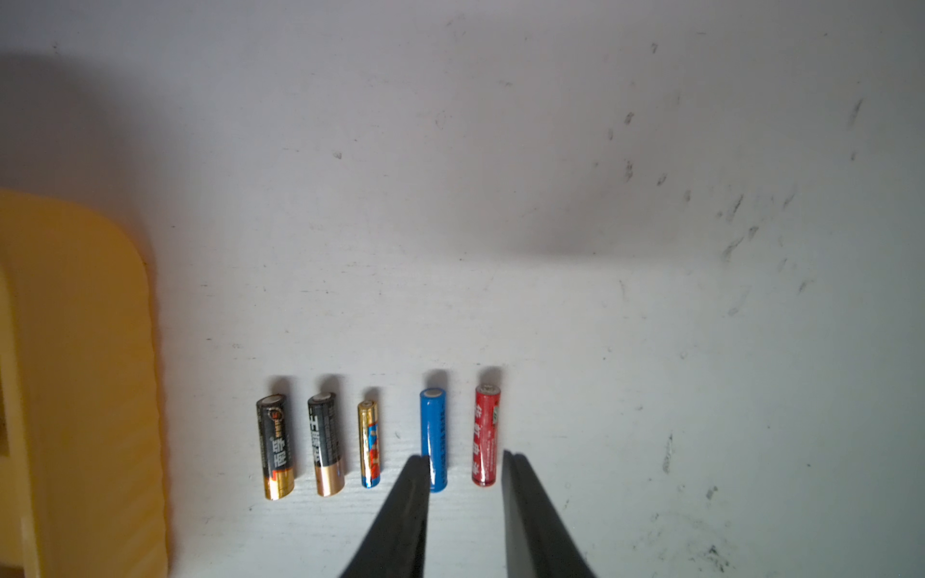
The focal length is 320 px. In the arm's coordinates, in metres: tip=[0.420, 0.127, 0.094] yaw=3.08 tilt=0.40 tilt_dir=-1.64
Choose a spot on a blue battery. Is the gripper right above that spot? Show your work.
Blue battery: at (431, 396)
Spot straight below the gripper: (461, 377)
Offset right in the image ≈ -0.016 m
Offset up in the image ≈ -0.005 m
Image right, in the arm's axes = (cos(yaw), sin(yaw)) = (cos(3.08), sin(3.08)) = (-0.998, 0.062)
Image up, in the arm's axes = (-sin(yaw), cos(yaw)) = (-0.062, -0.998)
Move = offset right * image right + offset up * image up = -0.016 * (-0.998, 0.062) + (-0.005) * (-0.062, -0.998) = (0.016, 0.004) m
New position = tip + move = (0.420, 0.127) + (0.016, 0.004) = (0.436, 0.131) m
Distance to move = sqrt(0.016^2 + 0.004^2) = 0.016 m
Lined up (within 0.02 m)? 0.016 < 0.02, so yes
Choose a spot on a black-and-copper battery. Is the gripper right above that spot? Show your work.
Black-and-copper battery: at (271, 406)
Spot straight below the gripper: (461, 377)
Offset right in the image ≈ -0.097 m
Offset up in the image ≈ -0.010 m
Image right, in the arm's axes = (cos(yaw), sin(yaw)) = (cos(3.08), sin(3.08)) = (-0.998, 0.062)
Image up, in the arm's axes = (-sin(yaw), cos(yaw)) = (-0.062, -0.998)
Move = offset right * image right + offset up * image up = -0.097 * (-0.998, 0.062) + (-0.010) * (-0.062, -0.998) = (0.097, 0.004) m
New position = tip + move = (0.420, 0.127) + (0.097, 0.004) = (0.517, 0.131) m
Distance to move = sqrt(0.097^2 + 0.004^2) = 0.097 m
Lined up (within 0.02 m)? 0.097 >= 0.02, so no
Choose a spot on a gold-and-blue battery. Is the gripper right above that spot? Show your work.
Gold-and-blue battery: at (367, 410)
Spot straight below the gripper: (461, 377)
Offset right in the image ≈ -0.049 m
Offset up in the image ≈ -0.013 m
Image right, in the arm's axes = (cos(yaw), sin(yaw)) = (cos(3.08), sin(3.08)) = (-0.998, 0.062)
Image up, in the arm's axes = (-sin(yaw), cos(yaw)) = (-0.062, -0.998)
Move = offset right * image right + offset up * image up = -0.049 * (-0.998, 0.062) + (-0.013) * (-0.062, -0.998) = (0.050, 0.010) m
New position = tip + move = (0.420, 0.127) + (0.050, 0.010) = (0.470, 0.137) m
Distance to move = sqrt(0.050^2 + 0.010^2) = 0.051 m
Lined up (within 0.02 m)? 0.051 >= 0.02, so no
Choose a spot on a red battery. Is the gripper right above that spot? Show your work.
Red battery: at (486, 392)
Spot straight below the gripper: (461, 377)
Offset right in the image ≈ 0.012 m
Offset up in the image ≈ -0.003 m
Image right, in the arm's axes = (cos(yaw), sin(yaw)) = (cos(3.08), sin(3.08)) = (-0.998, 0.062)
Image up, in the arm's axes = (-sin(yaw), cos(yaw)) = (-0.062, -0.998)
Move = offset right * image right + offset up * image up = 0.012 * (-0.998, 0.062) + (-0.003) * (-0.062, -0.998) = (-0.012, 0.004) m
New position = tip + move = (0.420, 0.127) + (-0.012, 0.004) = (0.408, 0.131) m
Distance to move = sqrt((-0.012)^2 + 0.004^2) = 0.013 m
Lined up (within 0.02 m)? 0.013 < 0.02, so yes
